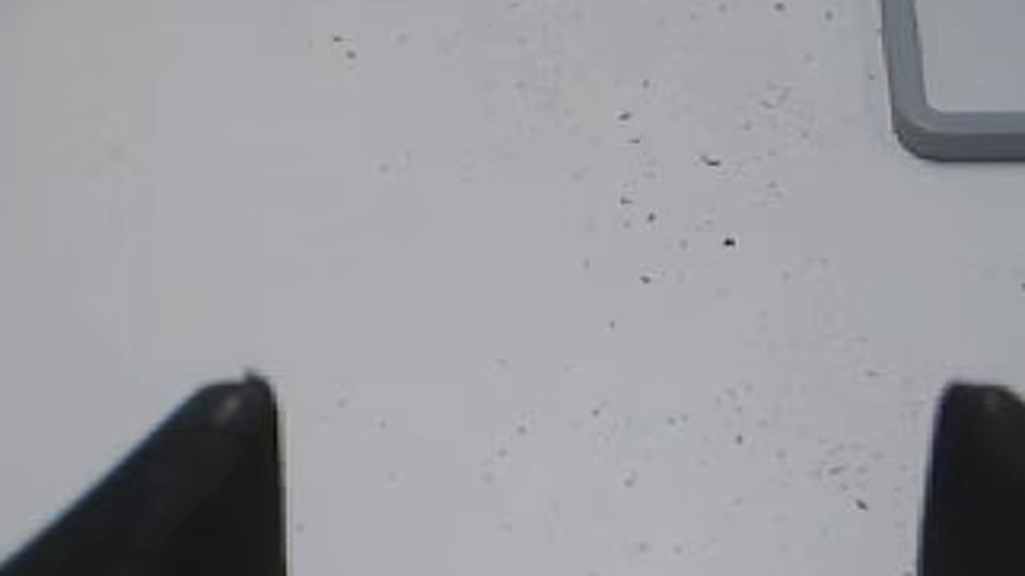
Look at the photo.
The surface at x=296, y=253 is 0.0 cm above the tabletop.
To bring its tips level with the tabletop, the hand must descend 22.0 cm.
